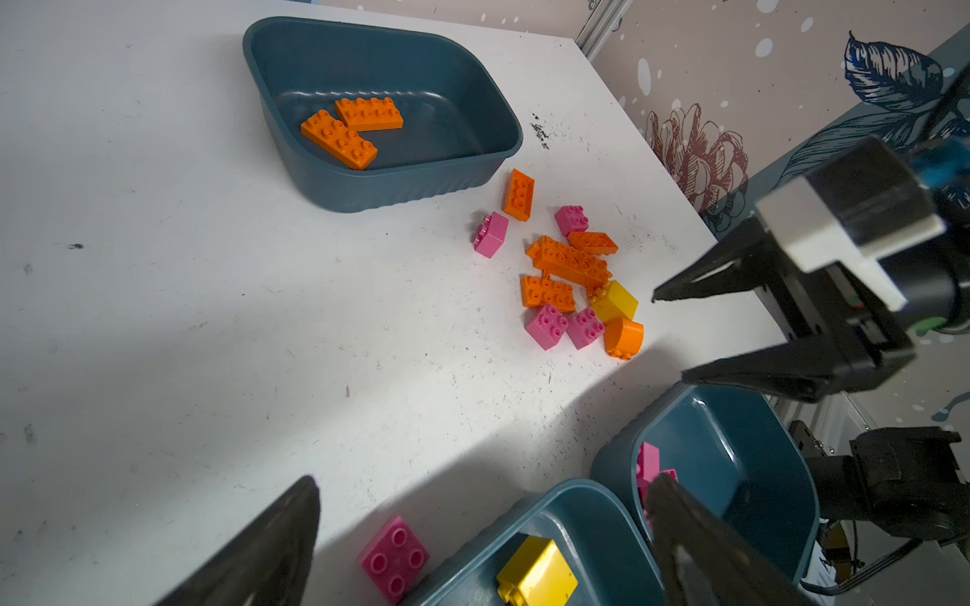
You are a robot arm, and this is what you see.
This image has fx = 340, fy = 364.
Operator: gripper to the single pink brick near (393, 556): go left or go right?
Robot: left
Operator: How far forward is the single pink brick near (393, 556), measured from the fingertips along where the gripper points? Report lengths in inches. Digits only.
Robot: 2.4
